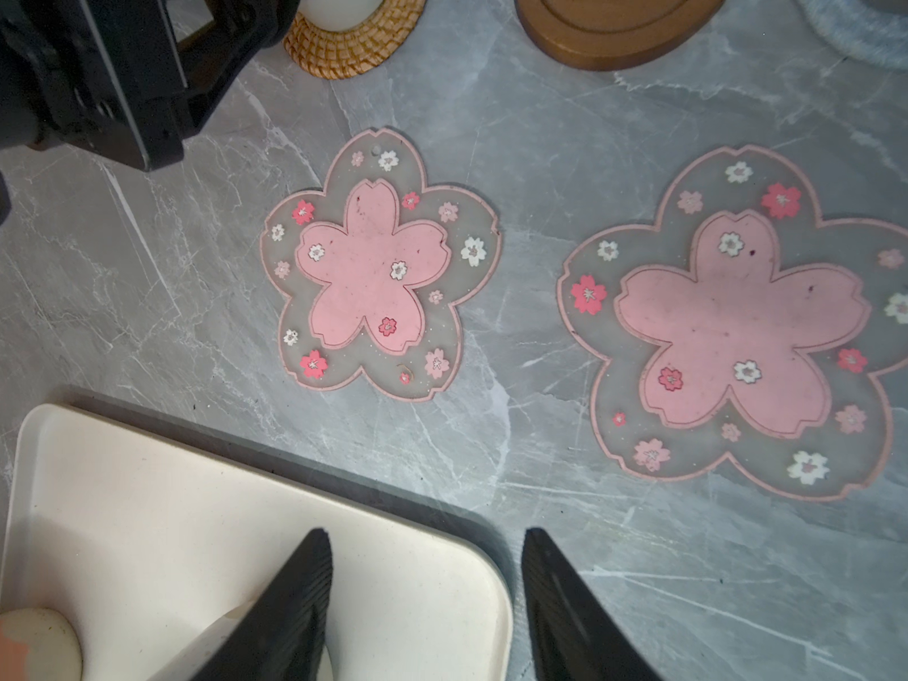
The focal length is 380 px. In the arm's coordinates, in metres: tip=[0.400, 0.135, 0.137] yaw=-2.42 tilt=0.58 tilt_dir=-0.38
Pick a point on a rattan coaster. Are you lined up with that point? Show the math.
Rattan coaster: pixel (334, 55)
Where the gripper would land: (485, 435)
Error right in the picture: about -0.090 m
Error up in the picture: about 0.216 m
Picture right, in the arm's axes = (cos(yaw), sin(yaw)) = (cos(-2.42), sin(-2.42)) = (-0.751, -0.661)
Picture up, in the arm's axes = (-sin(yaw), cos(yaw)) = (0.661, -0.751)
Move = error right * picture right + error up * picture up = -0.090 * (-0.751, -0.661) + 0.216 * (0.661, -0.751) = (0.210, -0.103) m
Target = tip + move = (0.400, 0.135) + (0.210, -0.103) = (0.610, 0.032) m
Distance to move = sqrt(0.210^2 + (-0.103)^2) = 0.234 m
Lined up (within 0.02 m)? 0.234 >= 0.02, so no
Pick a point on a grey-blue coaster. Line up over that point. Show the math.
Grey-blue coaster: pixel (860, 34)
Where the gripper would land: (485, 435)
Error right in the picture: about 0.167 m
Error up in the picture: about 0.173 m
Picture right, in the arm's axes = (cos(yaw), sin(yaw)) = (cos(-2.42), sin(-2.42)) = (-0.751, -0.661)
Picture up, in the arm's axes = (-sin(yaw), cos(yaw)) = (0.661, -0.751)
Move = error right * picture right + error up * picture up = 0.167 * (-0.751, -0.661) + 0.173 * (0.661, -0.751) = (-0.011, -0.240) m
Target = tip + move = (0.400, 0.135) + (-0.011, -0.240) = (0.389, -0.105) m
Distance to move = sqrt((-0.011)^2 + (-0.240)^2) = 0.240 m
Already lined up (within 0.02 m)? 0.240 >= 0.02, so no
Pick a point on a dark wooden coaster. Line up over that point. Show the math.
Dark wooden coaster: pixel (592, 34)
Where the gripper would land: (485, 435)
Error right in the picture: about 0.057 m
Error up in the picture: about 0.194 m
Picture right, in the arm's axes = (cos(yaw), sin(yaw)) = (cos(-2.42), sin(-2.42)) = (-0.751, -0.661)
Picture up, in the arm's axes = (-sin(yaw), cos(yaw)) = (0.661, -0.751)
Move = error right * picture right + error up * picture up = 0.057 * (-0.751, -0.661) + 0.194 * (0.661, -0.751) = (0.085, -0.183) m
Target = tip + move = (0.400, 0.135) + (0.085, -0.183) = (0.485, -0.048) m
Distance to move = sqrt(0.085^2 + (-0.183)^2) = 0.202 m
Already lined up (within 0.02 m)? 0.202 >= 0.02, so no
